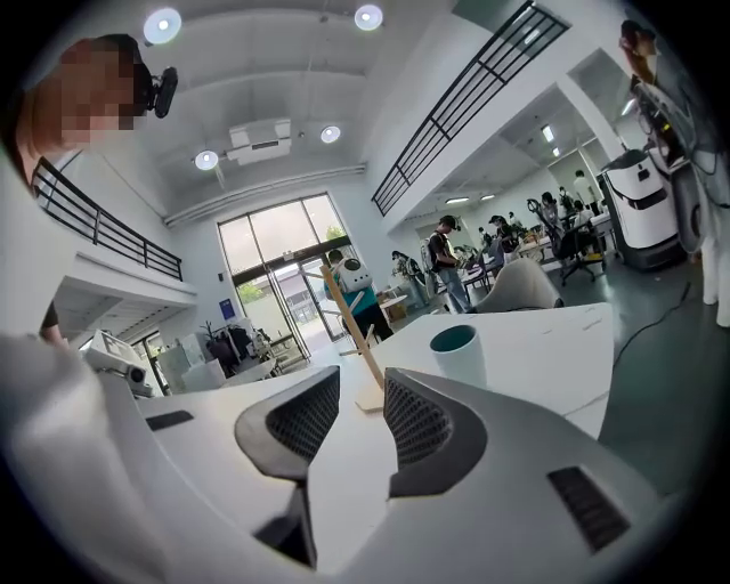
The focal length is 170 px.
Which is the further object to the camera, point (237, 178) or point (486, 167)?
point (237, 178)

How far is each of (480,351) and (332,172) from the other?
222.01 inches

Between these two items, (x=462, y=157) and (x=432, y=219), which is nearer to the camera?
(x=462, y=157)

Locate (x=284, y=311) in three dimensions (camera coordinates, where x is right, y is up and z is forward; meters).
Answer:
(-1.919, -0.623, 4.103)

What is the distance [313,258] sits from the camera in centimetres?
458.3

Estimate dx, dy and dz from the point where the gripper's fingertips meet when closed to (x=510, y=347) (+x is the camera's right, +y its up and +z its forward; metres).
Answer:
(0.329, -0.077, 0.188)

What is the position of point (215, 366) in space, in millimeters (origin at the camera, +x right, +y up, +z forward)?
(-1344, -733, 1227)

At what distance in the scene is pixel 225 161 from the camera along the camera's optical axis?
2.931m

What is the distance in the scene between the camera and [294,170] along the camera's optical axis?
4.134 meters

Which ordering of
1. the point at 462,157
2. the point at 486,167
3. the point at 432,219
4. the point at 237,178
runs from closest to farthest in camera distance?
the point at 462,157 < the point at 486,167 < the point at 237,178 < the point at 432,219

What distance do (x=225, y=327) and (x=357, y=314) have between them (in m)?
3.349

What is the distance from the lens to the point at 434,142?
109.91 inches

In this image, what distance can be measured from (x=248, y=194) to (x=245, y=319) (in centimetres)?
319.3

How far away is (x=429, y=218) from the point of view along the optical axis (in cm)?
549.5

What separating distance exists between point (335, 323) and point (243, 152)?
4.722 m

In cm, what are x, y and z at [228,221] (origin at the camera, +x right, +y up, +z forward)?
(-361.2, 177.9, 388.1)

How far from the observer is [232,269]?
3784 millimetres

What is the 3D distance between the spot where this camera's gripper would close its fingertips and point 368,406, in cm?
31.5

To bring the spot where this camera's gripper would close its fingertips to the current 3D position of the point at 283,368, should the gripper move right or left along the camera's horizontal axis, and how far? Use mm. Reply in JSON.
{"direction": "left", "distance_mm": 1800}

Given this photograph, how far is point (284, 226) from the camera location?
4437mm

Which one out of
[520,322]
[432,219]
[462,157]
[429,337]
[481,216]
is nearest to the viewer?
[520,322]

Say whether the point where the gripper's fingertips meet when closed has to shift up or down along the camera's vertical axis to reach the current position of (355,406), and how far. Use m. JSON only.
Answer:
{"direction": "down", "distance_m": 0.240}

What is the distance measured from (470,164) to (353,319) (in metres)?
4.056

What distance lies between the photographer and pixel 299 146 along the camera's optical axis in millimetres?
3717

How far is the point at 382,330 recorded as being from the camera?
2.278 metres

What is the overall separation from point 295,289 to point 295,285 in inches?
3.54
